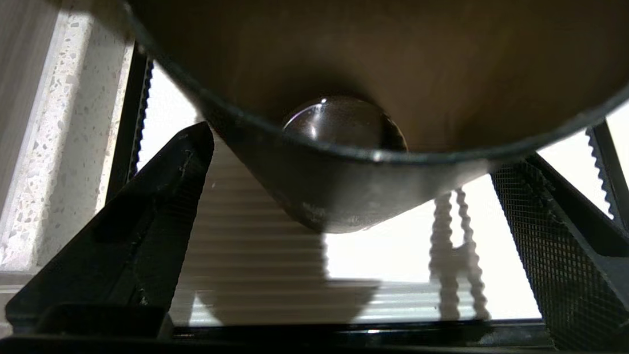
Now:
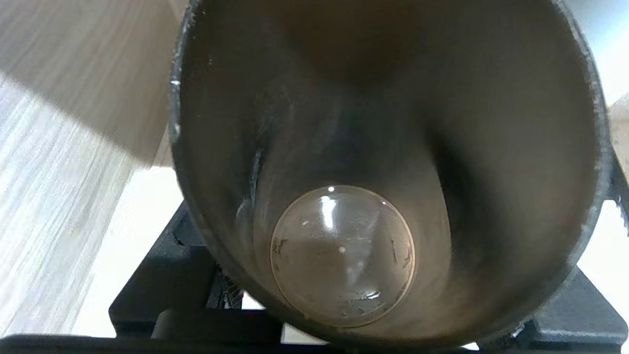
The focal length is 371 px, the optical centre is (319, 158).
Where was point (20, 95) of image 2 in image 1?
out of view
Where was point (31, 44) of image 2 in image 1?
out of view
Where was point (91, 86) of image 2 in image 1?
out of view
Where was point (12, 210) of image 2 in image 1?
out of view
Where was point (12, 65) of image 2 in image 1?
out of view
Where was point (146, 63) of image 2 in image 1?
out of view
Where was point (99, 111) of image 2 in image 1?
out of view
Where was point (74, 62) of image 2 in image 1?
out of view
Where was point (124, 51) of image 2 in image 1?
out of view
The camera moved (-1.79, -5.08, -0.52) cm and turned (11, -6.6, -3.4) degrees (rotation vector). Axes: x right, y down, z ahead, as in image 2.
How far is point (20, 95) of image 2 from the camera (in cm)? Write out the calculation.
Same point in image 1: out of view, so can't triangulate
Estimated depth ≈ 14.1 cm
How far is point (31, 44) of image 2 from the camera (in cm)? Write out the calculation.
Same point in image 1: out of view, so can't triangulate
Estimated depth ≈ 14.4 cm
